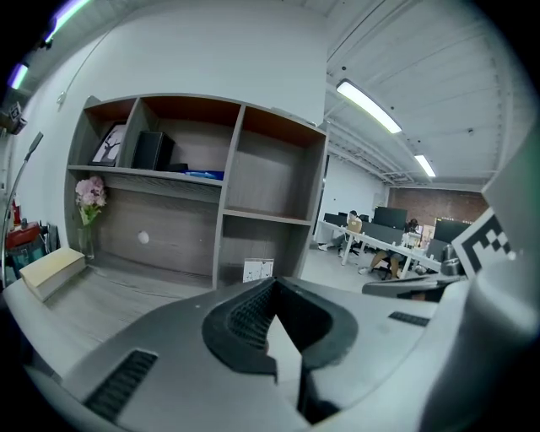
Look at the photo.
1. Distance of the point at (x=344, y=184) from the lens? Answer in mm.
~3446 mm.
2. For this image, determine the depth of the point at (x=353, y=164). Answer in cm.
~342.7 cm.
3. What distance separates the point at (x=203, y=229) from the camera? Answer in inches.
~16.8 in.
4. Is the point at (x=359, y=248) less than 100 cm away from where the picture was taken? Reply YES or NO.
NO.
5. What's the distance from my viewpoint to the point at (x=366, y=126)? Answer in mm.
~1823 mm.
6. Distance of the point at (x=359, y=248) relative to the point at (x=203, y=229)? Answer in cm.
~362.2 cm.
